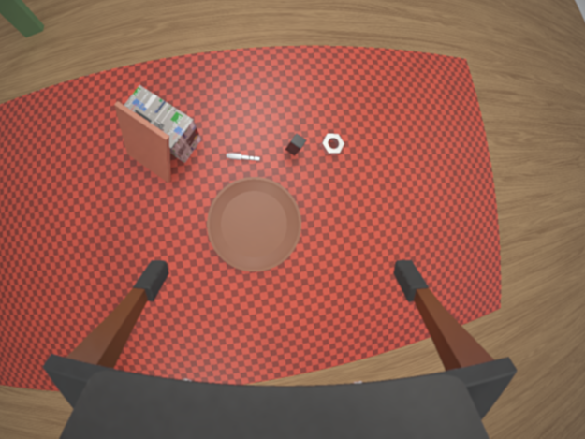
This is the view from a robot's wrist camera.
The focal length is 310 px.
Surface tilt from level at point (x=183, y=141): 90°
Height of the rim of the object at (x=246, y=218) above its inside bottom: 1.0 centimeters
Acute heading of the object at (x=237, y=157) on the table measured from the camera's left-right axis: 6°
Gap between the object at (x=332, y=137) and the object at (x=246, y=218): 9.4 centimeters
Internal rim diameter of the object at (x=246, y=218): 14.1 centimeters
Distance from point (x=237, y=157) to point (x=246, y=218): 9.8 centimeters
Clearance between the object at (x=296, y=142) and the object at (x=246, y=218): 5.5 centimeters
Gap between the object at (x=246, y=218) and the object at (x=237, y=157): 2.8 centimeters
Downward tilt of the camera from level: 80°
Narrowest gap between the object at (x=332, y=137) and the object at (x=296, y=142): 3.6 centimeters
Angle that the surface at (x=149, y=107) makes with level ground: 0°
